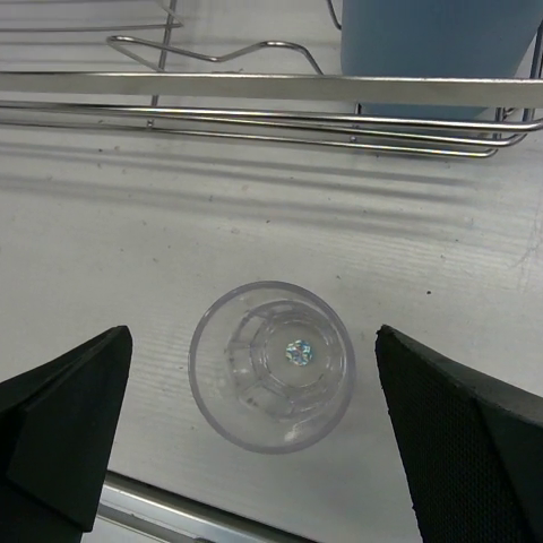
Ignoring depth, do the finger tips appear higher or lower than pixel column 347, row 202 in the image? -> Lower.
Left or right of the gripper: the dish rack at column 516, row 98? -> Right.
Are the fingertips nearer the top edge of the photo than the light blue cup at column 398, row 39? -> No.
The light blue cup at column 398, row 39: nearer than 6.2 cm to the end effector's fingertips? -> No.
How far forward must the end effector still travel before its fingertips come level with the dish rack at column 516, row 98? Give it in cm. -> 3.4 cm.
